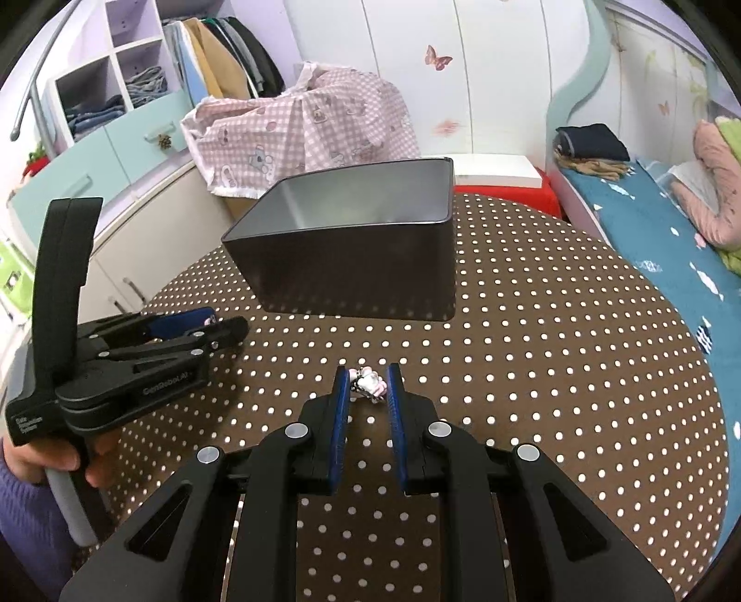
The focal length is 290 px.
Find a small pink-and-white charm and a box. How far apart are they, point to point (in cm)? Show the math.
Small pink-and-white charm: pixel (369, 383), depth ≈ 12.5 cm
Box: pixel (352, 273), depth ≈ 15.9 cm
Gap in the image plane ≈ 5.4 cm
Depth gap = 15.9 - 12.5 = 3.4 cm
Straight-line distance = sqrt(gap in the image plane^2 + depth gap^2) = sqrt(5.4^2 + 3.4^2) = 6.4 cm
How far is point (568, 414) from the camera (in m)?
0.11
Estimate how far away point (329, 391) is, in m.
0.15
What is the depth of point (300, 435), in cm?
7.5
